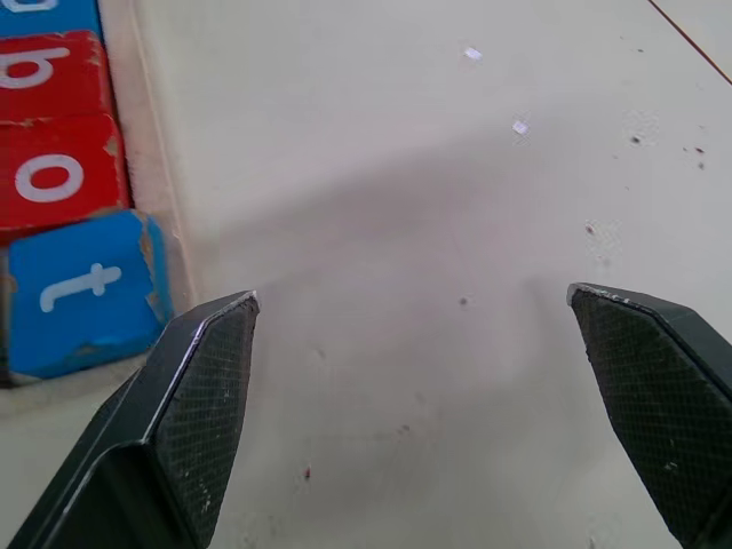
does the surface at [200, 387] sit further than 3 cm away from the lens
(yes/no)
Yes.
How far from the camera would you say the surface at [396, 516] is in centimeters? Digits only.
10.0
depth from camera for the surface at [458, 228]
(Unit: centimeters) Digits only.
13.3
